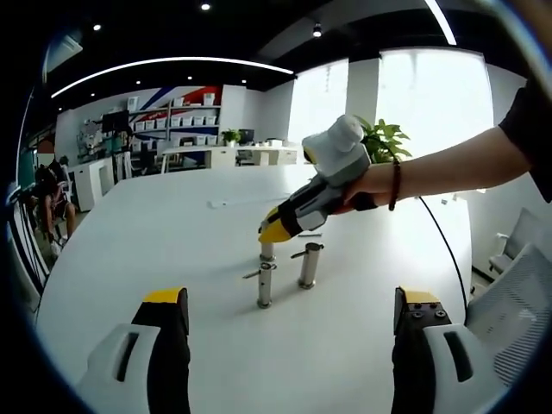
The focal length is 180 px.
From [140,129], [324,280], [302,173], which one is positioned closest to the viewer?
[324,280]

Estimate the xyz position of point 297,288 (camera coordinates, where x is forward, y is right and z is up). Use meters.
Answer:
(0.235, 0.014, -0.108)

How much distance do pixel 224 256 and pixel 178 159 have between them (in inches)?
169.14

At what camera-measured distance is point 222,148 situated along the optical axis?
2.659 metres

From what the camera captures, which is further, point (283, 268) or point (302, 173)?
point (302, 173)

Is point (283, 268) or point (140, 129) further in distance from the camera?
point (140, 129)

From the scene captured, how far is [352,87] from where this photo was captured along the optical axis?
260.1cm

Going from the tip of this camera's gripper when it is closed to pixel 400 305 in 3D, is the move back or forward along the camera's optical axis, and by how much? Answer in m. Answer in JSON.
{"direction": "back", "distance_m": 0.038}

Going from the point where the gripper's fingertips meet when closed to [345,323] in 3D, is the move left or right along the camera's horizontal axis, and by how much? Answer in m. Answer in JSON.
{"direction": "right", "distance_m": 0.066}

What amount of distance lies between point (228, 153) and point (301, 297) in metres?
2.862

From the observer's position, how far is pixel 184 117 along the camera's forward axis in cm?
390.7

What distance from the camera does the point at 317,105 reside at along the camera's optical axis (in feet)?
11.580

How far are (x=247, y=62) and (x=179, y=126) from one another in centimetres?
239.6

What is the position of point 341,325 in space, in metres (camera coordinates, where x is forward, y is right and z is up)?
(0.178, 0.064, -0.136)

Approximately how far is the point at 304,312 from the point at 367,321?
0.271ft

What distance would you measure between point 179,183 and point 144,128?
15.412 ft

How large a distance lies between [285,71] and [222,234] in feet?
15.260

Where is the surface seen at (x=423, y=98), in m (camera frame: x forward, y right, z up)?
(1.669, 1.911, 1.564)

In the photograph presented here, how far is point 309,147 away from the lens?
0.212m

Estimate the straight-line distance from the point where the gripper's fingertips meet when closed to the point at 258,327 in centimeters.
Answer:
9.6

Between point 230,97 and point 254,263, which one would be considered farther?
point 230,97

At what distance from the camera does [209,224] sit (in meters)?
0.375

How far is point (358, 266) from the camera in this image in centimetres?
28.7

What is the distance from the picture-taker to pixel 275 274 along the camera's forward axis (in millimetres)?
258

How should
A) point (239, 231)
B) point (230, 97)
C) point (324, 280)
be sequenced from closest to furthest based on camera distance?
point (324, 280), point (239, 231), point (230, 97)

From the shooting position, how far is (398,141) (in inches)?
27.68

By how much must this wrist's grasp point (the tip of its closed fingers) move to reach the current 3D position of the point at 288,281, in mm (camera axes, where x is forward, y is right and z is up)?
(131, -1, -43)
